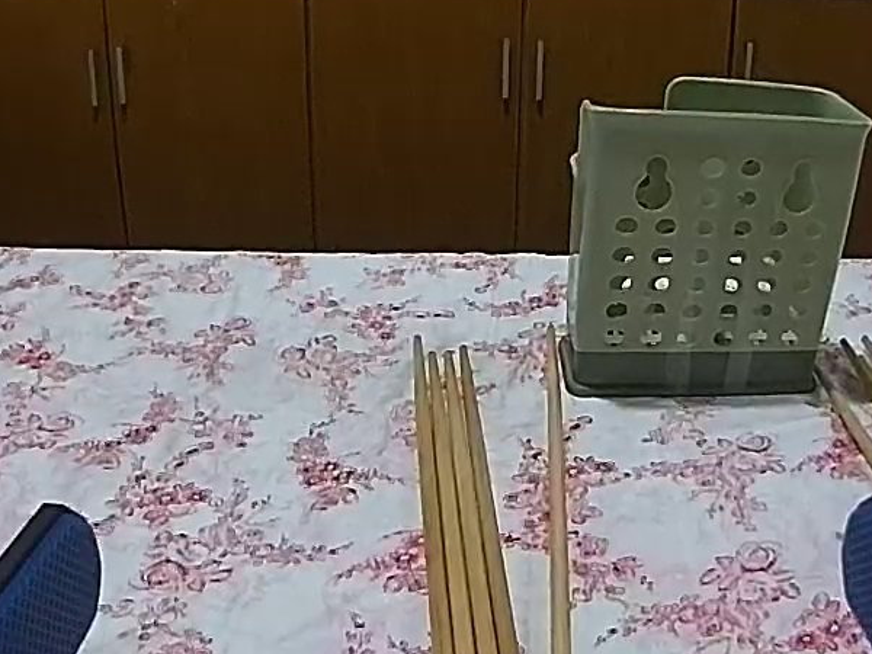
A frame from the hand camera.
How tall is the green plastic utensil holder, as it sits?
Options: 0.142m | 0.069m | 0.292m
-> 0.142m
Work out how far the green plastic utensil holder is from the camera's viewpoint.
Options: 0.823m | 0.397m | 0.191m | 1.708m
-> 0.397m
